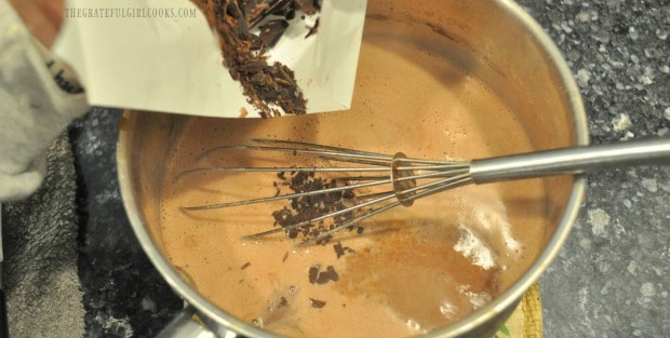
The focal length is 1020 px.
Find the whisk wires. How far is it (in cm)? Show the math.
Location: (348, 178)
Edge pixels: (175, 178), (469, 180)
Apparent size = sqrt((469 - 175)**2 + (180 - 178)**2) = 294 px
Real size ~ 13.0 cm
Depth = focal length * real size / apparent size = 1020 * 13.0 / 294 = 45.1 cm
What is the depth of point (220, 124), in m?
0.488
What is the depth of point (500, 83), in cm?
47.6
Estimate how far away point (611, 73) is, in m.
0.549
